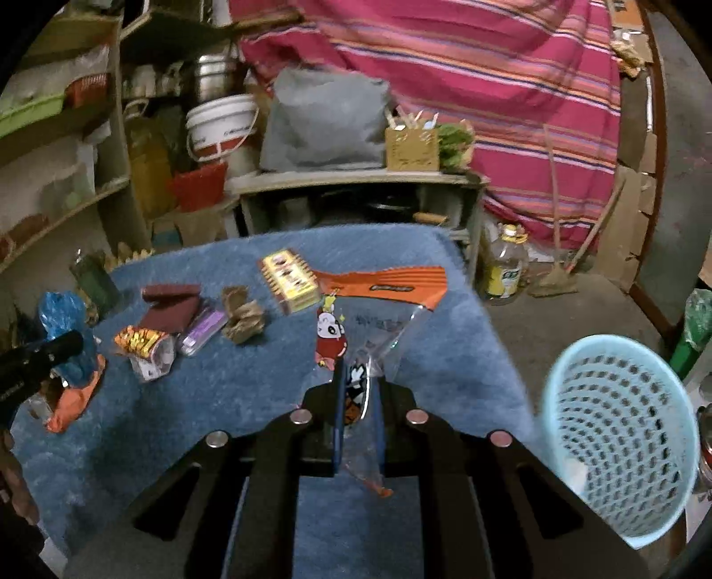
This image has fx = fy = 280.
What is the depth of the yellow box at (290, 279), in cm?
35.5
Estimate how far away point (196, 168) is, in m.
0.86
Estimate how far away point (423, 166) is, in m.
0.73
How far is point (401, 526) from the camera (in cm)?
12.1
